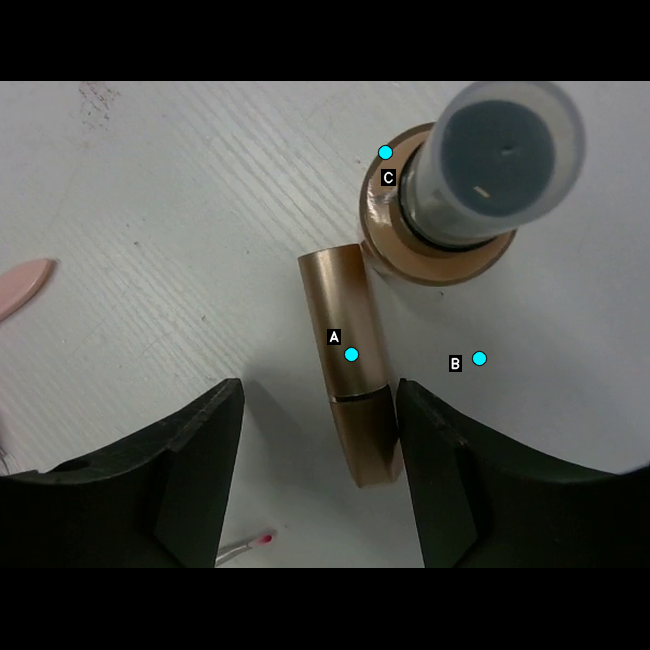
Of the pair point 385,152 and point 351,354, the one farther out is point 351,354.
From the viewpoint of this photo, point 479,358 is 149 mm away.
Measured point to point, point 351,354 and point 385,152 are 62 mm apart.
